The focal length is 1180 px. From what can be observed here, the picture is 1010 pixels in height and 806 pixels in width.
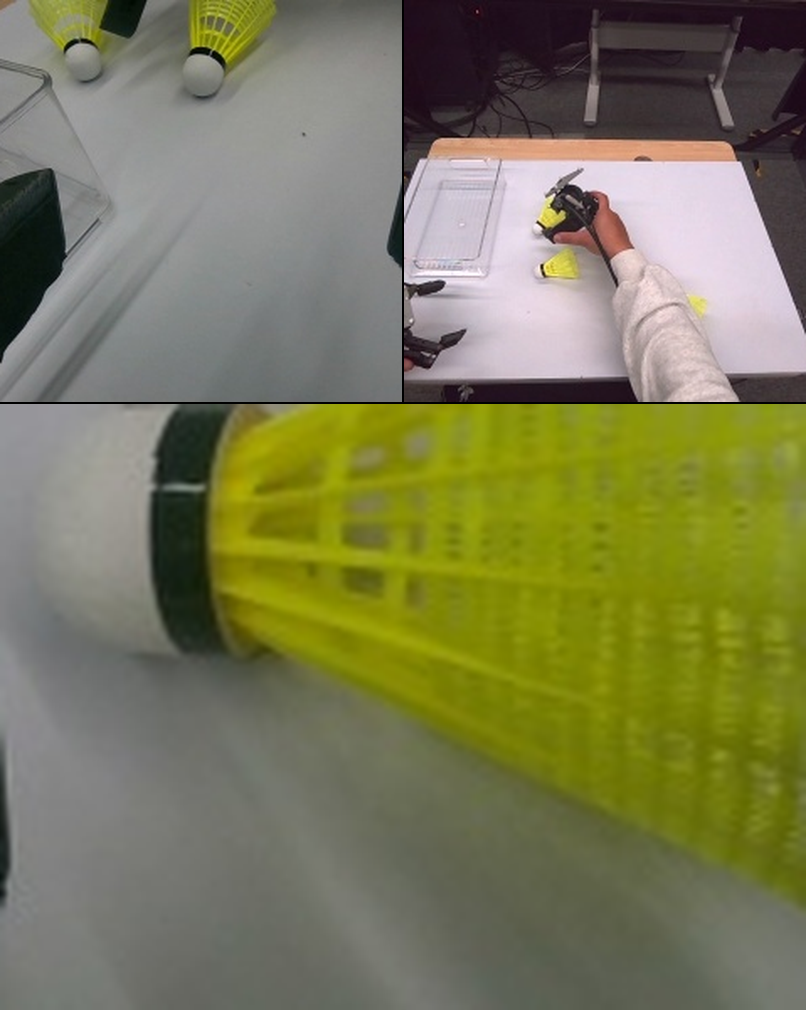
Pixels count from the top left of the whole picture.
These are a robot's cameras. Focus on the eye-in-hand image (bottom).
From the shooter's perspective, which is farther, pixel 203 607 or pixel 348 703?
pixel 348 703

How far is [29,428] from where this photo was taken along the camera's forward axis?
13.7 centimetres

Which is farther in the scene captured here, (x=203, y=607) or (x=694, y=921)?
(x=694, y=921)

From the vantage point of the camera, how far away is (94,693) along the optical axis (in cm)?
12.9

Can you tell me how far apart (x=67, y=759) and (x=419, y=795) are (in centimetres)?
3.9

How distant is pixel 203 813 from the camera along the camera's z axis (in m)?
0.126

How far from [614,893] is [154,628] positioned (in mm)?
56

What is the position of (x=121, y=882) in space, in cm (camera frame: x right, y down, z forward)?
(-3.0, 1.8, 12.3)

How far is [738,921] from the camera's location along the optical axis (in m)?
0.129

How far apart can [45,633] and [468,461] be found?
5.6cm

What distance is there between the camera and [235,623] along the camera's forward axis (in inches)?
4.34

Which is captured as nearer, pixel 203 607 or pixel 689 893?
pixel 203 607

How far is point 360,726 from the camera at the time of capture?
0.429ft

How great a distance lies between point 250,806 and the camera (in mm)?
127

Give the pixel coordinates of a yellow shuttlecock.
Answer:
[527,579]

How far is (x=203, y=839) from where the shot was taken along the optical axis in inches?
4.94

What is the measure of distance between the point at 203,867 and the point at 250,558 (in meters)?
0.036

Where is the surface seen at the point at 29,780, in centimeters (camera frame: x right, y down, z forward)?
(-4.1, 0.8, 12.6)
